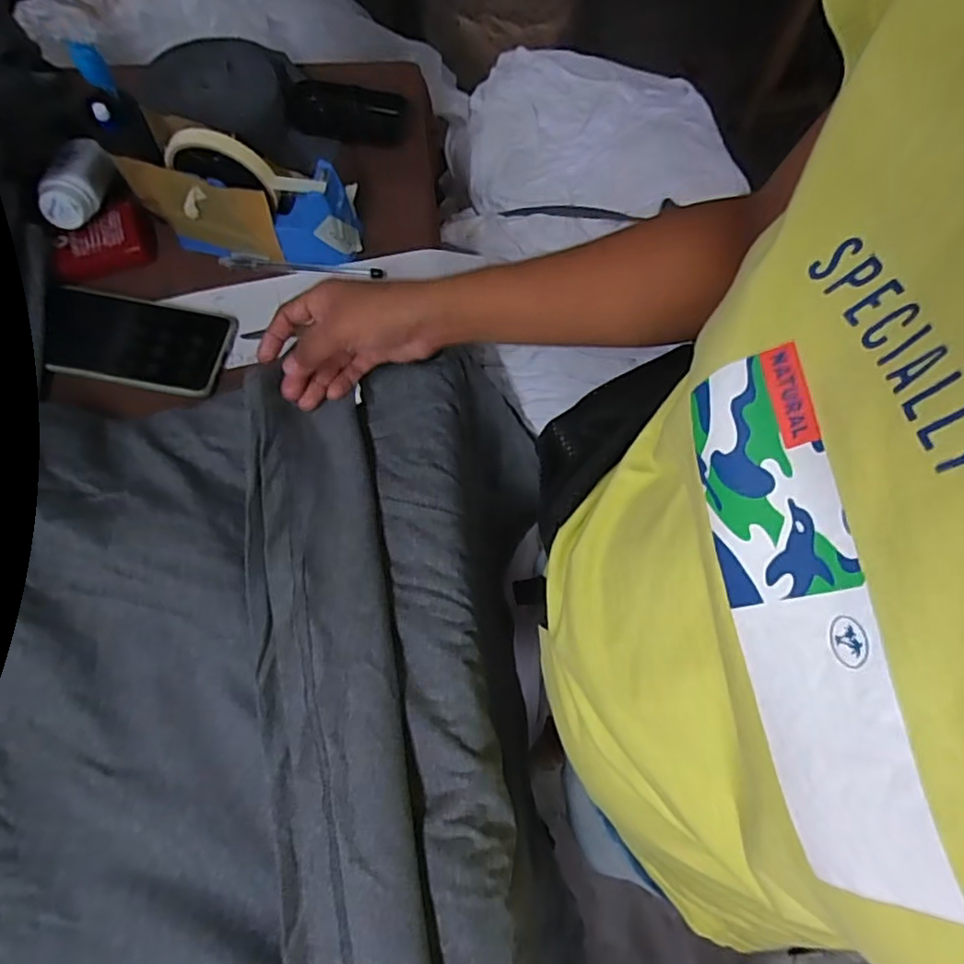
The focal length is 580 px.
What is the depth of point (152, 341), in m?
0.485
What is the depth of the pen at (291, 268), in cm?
52.4
